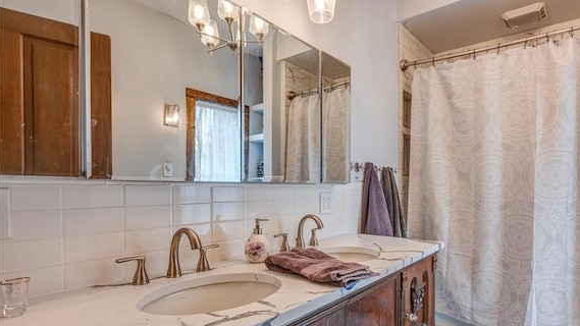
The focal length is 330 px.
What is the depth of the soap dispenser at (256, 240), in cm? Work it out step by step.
Edge pixels: (256, 218), (256, 263)
Actual span ≈ 15.8 cm
Apparent span = 263 - 218 = 45 px
Distance from the camera = focal length · actual span / apparent span = 330 · 15.8 / 45 = 115.9 cm
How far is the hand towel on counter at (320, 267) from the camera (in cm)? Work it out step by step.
Edge pixels: (264, 260), (376, 274)
Actual span ≈ 33.8 cm
Apparent span = √((376 - 264)² + (274 - 260)²) = 113 px
Distance from the camera = focal length · actual span / apparent span = 330 · 33.8 / 113 = 98.7 cm
